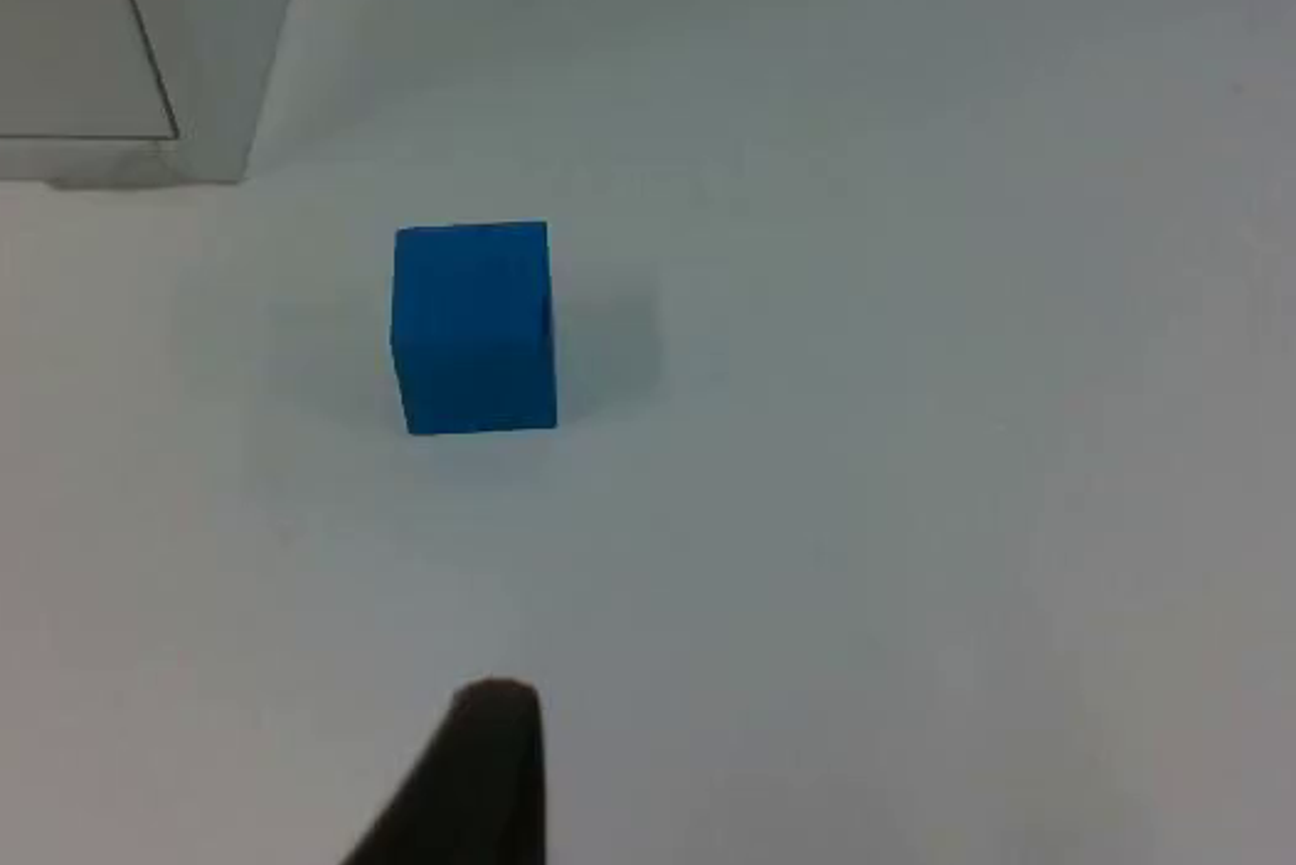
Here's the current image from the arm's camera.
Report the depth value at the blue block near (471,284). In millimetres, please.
474 millimetres

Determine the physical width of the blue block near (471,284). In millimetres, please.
50 millimetres

